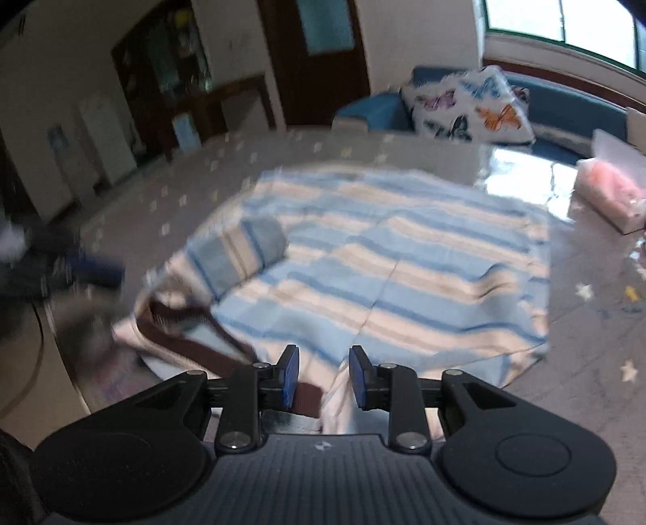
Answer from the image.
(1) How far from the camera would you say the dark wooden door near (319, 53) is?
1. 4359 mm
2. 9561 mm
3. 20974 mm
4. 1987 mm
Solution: 4
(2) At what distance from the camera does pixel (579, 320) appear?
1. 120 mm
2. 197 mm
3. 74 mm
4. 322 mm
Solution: 2
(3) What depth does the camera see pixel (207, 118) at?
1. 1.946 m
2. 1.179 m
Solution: 1
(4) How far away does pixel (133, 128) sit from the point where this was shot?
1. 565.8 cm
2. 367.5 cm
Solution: 2
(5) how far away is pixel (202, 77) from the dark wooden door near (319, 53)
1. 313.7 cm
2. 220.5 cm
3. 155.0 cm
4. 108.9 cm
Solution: 4
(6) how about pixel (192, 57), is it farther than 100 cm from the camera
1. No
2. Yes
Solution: 2
